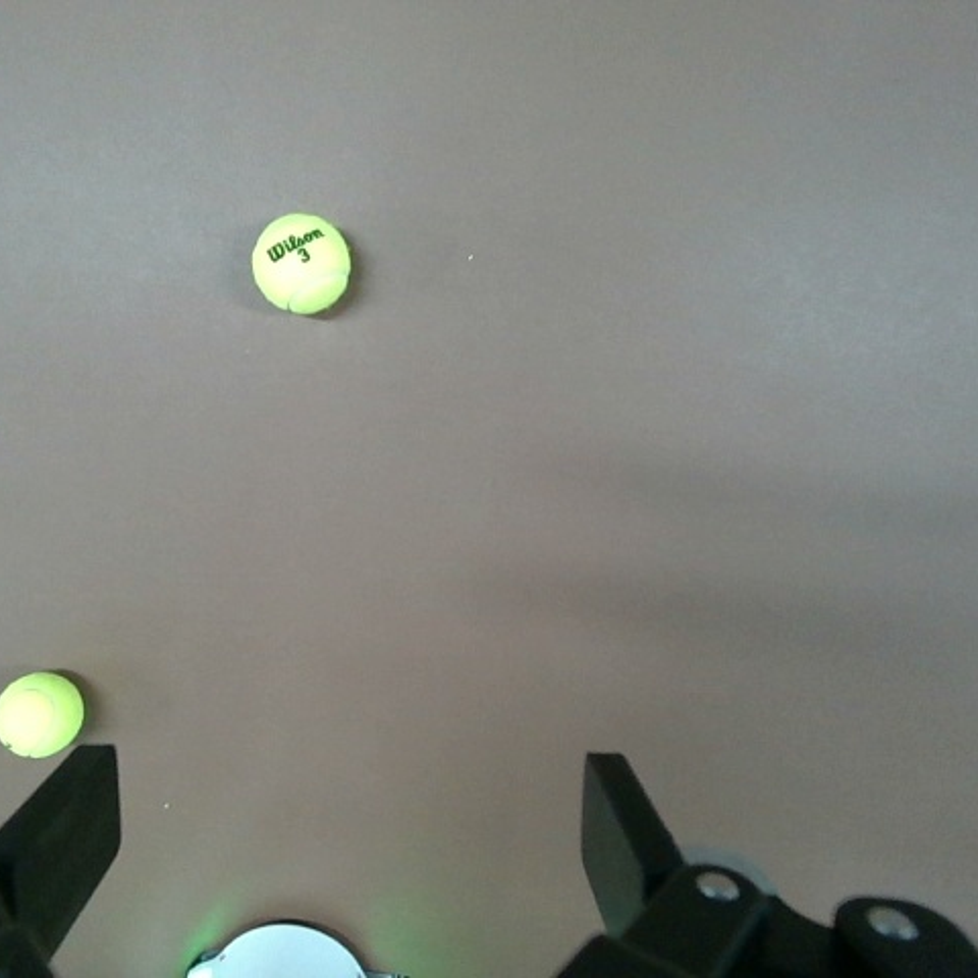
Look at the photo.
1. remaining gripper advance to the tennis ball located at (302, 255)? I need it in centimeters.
approx. 39.3 cm
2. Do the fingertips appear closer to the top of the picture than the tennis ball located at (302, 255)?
no
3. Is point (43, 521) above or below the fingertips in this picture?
above
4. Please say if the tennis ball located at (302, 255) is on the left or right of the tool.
left
